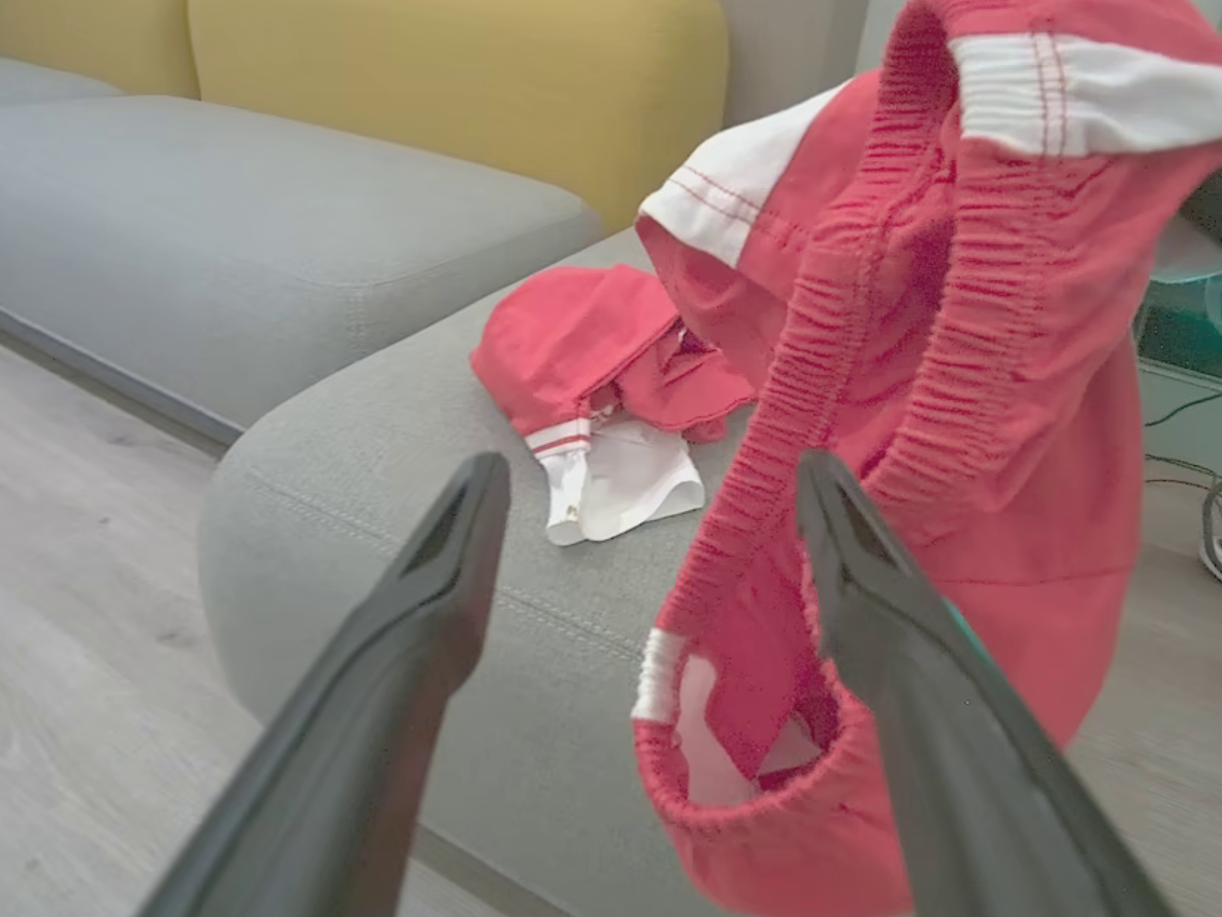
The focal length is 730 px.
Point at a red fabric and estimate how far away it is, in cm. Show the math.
Pixel: (587, 351)
Edge pixels: (610, 411), (614, 268)
Size in pixels = sqrt((614 - 610)^2 + (411 - 268)^2) = 143 px
True size ≈ 9.3 cm
Distance from the camera = focal length * true size / size in pixels = 730 * 9.3 / 143 = 47.5 cm
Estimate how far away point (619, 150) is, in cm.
118.9
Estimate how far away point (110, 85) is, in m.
1.621
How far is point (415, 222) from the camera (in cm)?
91.8
